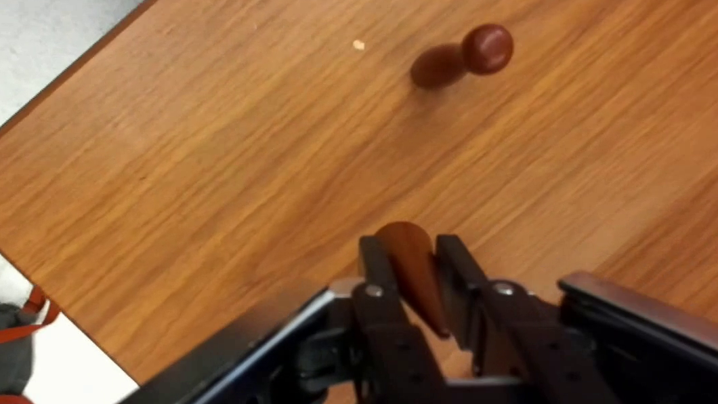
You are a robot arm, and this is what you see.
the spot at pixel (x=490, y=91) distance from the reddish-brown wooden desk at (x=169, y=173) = 15.0cm
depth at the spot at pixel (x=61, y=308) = 21.9cm
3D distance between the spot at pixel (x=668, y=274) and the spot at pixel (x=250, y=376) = 24.3cm
